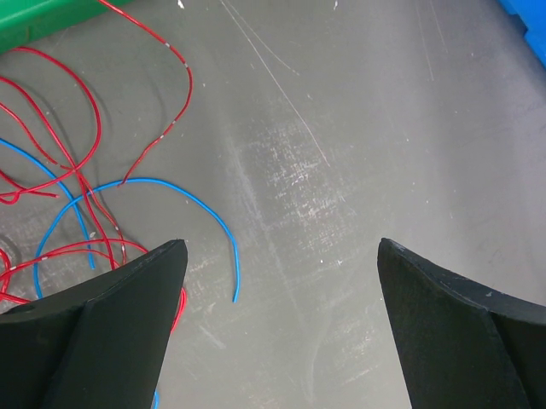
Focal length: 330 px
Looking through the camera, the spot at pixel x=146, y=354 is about 107 mm away.
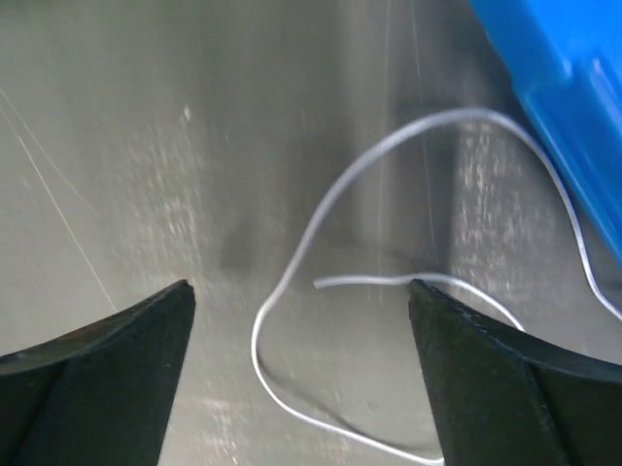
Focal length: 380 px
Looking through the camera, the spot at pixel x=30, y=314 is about 187 mm away.
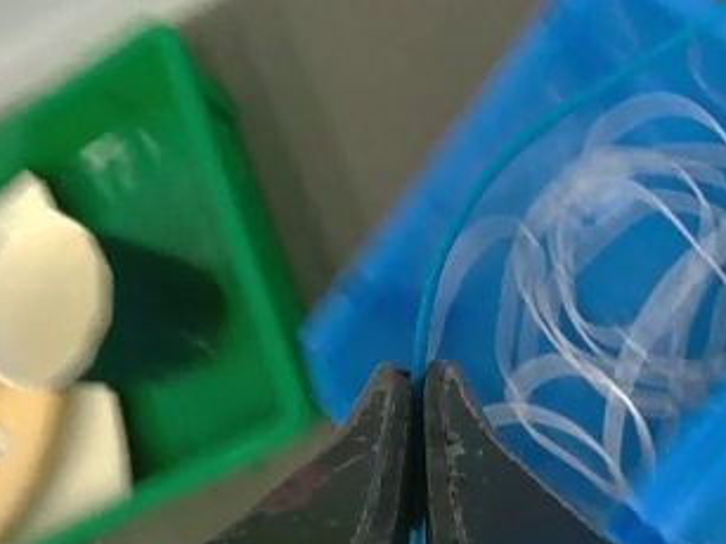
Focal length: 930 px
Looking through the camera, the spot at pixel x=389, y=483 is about 95 mm away.
